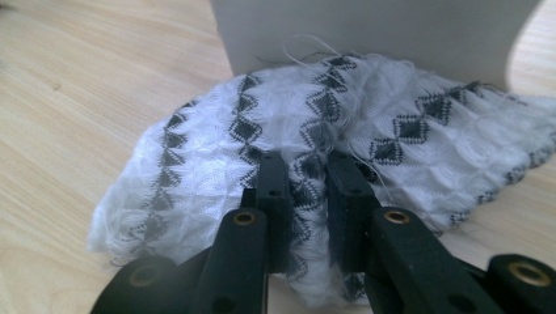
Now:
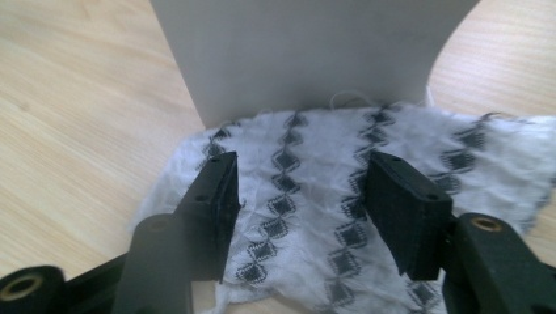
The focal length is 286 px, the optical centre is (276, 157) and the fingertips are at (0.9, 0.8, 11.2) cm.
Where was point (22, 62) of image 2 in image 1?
[53, 41]
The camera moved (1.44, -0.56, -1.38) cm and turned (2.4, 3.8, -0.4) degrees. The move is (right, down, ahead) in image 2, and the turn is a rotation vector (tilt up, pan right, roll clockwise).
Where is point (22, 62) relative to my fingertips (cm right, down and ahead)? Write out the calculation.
In image 1: (53, 41)
Lens distortion: small
Without the rotation = (53, 41) rotated by (-2.4, -3.8, 0.4) degrees = (26, 47)
Shift in y = 47 - 62 = -15 px
Pixels from centre = 47 - 157 = -110 px
Depth = (focal length · move down - pixels from centre · move ahead) / shift = (286 · (-0.56) - (-110) · (-1.38)) / (-15) = (-160.16 - 151.8) / (-15) = -311.96 / (-15) = 20.8 cm
Right of the camera ≈ -18.7 cm
Down from the camera ≈ -7.1 cm
From the fingertips = (right, down, depth) - fingertips = (-18.7, -7.1, 20.8) - (0.9, 0.8, 11.2) = (-19.6, -7.9, 9.6) cm
Between the fingers? no
